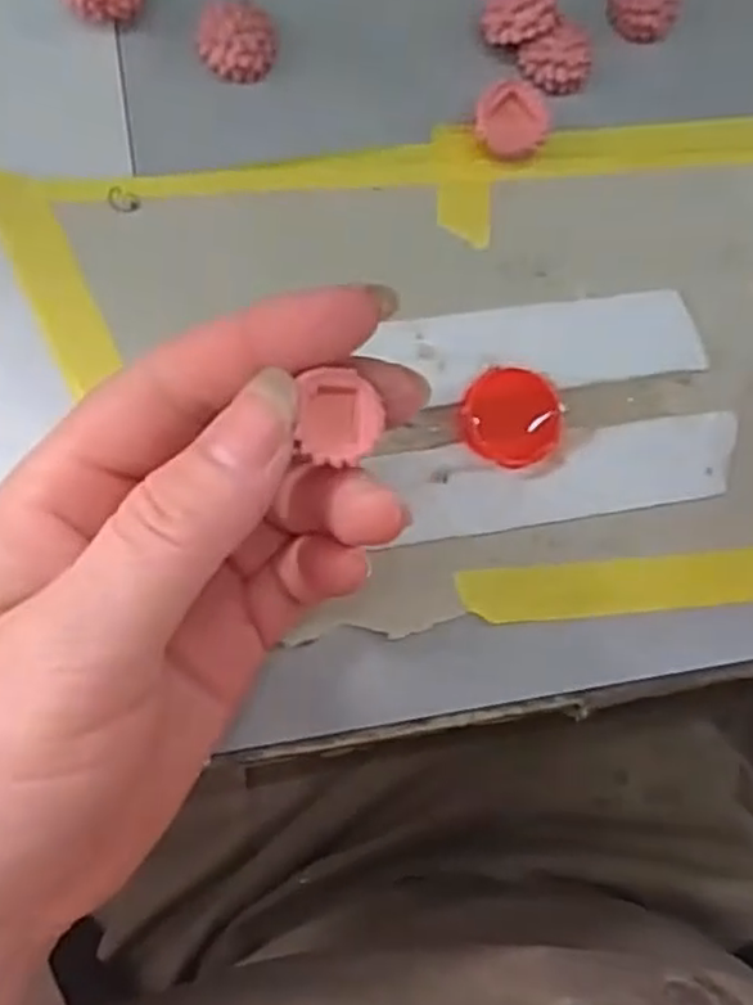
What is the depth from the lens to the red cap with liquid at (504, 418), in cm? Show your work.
Opposite edges: (457, 418), (563, 418)
Real span parallel to the image plane ~ 2.8 cm
Apparent span = 563 - 457 = 106 px
Focal length ~ 850 px
Distance from the camera = focal length * real span / apparent span = 850 * 2.8 / 106 = 22.5 cm
